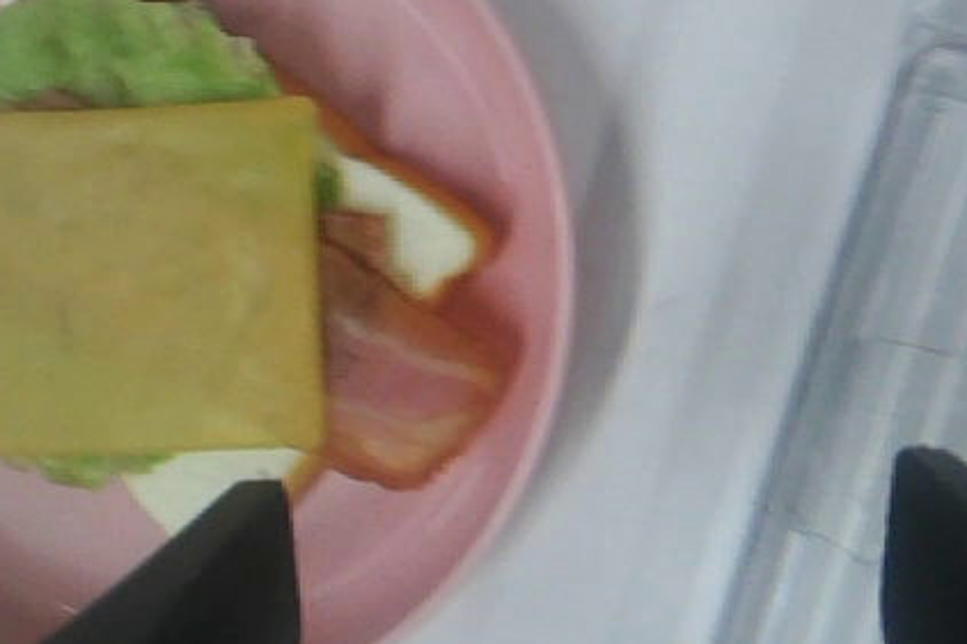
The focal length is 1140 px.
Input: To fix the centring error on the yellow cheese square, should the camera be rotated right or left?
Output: left
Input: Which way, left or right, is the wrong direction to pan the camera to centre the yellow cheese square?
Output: right
